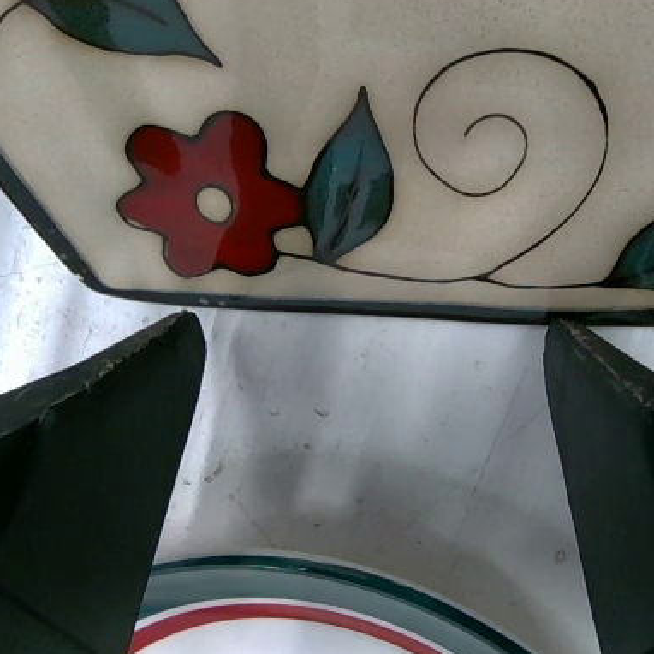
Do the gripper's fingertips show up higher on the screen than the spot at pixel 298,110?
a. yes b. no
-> b
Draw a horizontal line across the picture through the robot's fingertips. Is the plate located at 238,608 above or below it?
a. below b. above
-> a
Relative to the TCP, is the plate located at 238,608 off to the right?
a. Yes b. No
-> b
